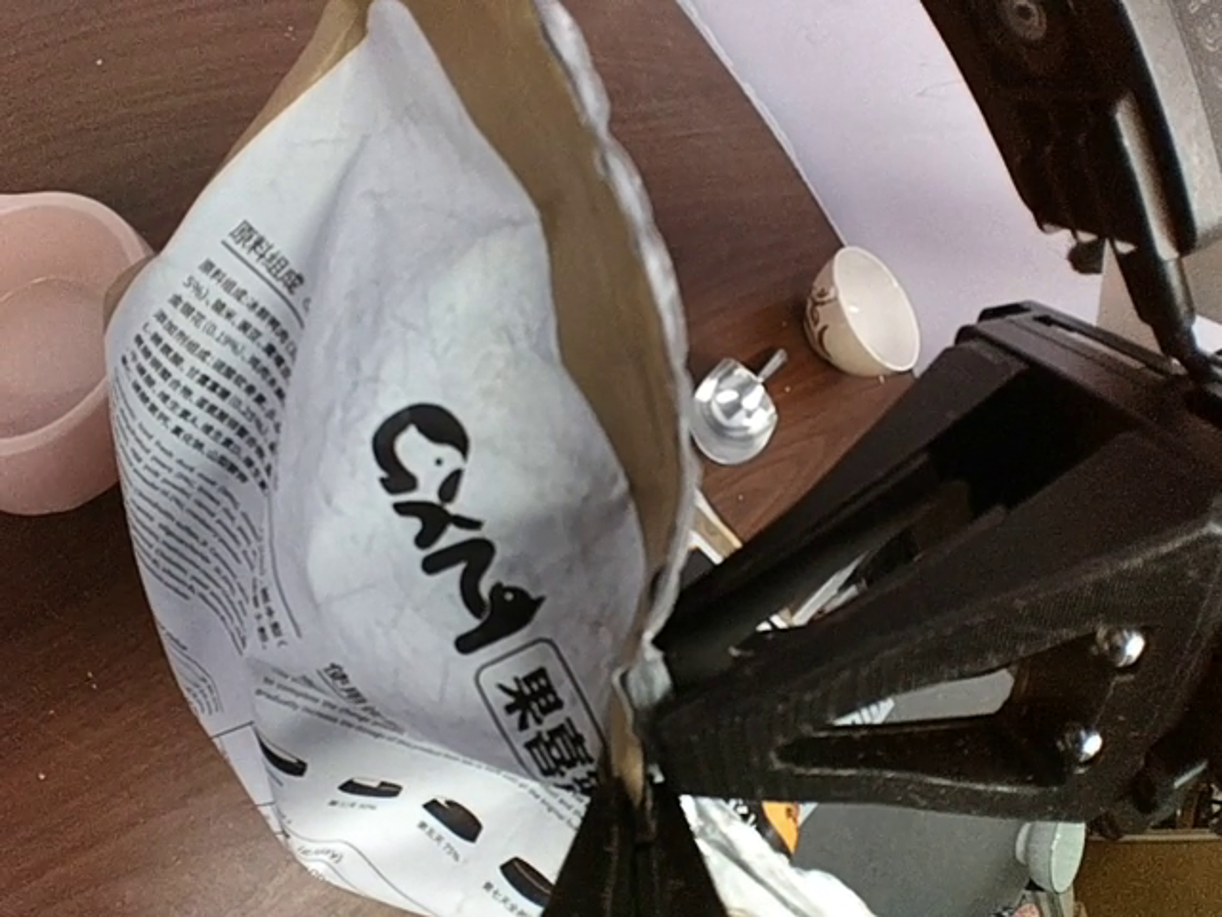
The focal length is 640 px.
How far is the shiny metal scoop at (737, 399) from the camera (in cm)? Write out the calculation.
Real span ~ 6.9 cm
Edges: (729, 462), (742, 364)
Span in pixels = sqrt((742 - 729)**2 + (462 - 364)**2) = 99 px
Distance = focal length * real span / span in pixels = 640 * 6.9 / 99 = 44.6 cm
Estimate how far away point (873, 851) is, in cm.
43.8
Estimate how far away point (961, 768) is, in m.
0.083
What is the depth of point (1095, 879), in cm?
173.3
